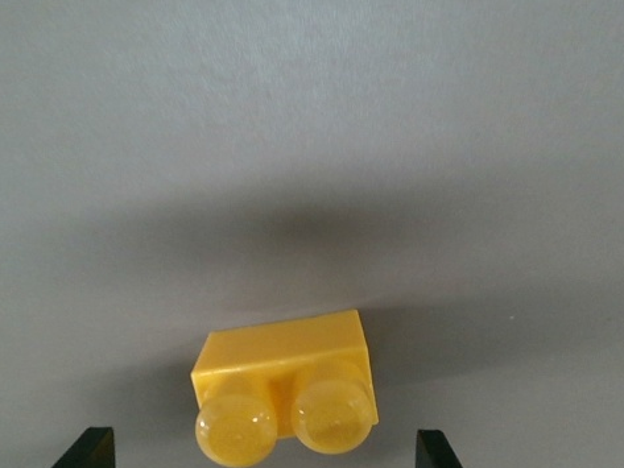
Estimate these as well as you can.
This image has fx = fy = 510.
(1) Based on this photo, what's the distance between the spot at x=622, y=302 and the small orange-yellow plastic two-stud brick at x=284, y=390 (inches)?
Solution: ~5.7 in
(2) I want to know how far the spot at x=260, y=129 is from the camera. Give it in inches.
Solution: ~7.7 in
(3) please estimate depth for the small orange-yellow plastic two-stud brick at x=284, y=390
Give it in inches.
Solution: ~7.0 in
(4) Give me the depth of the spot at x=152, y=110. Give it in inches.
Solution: ~7.5 in
